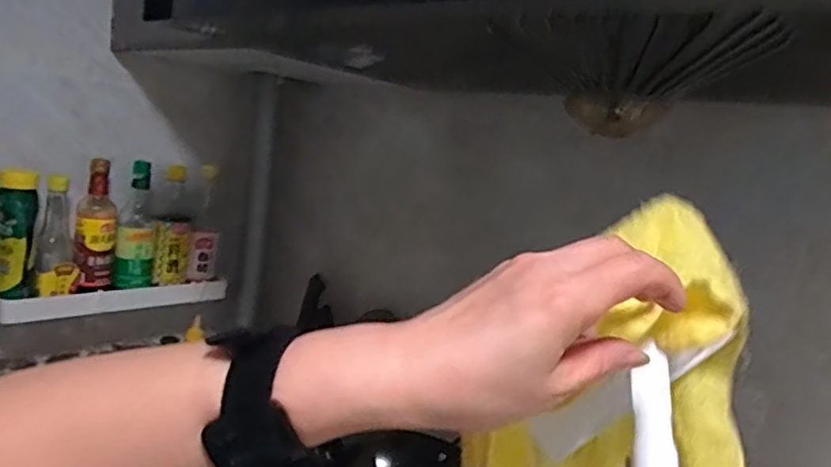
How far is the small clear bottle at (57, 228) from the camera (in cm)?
98.3
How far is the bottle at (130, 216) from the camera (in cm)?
106.9
